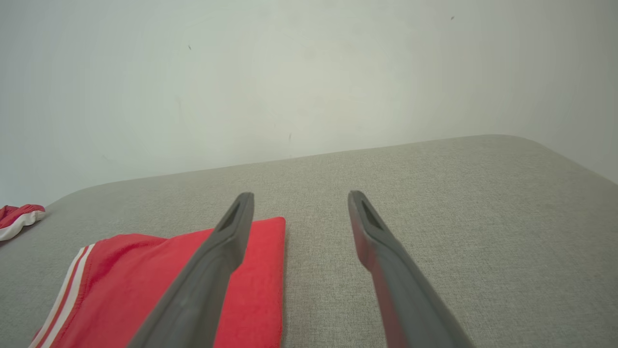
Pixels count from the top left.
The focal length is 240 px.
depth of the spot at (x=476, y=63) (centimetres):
51.5
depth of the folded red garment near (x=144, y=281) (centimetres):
21.2
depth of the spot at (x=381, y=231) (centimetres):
8.7
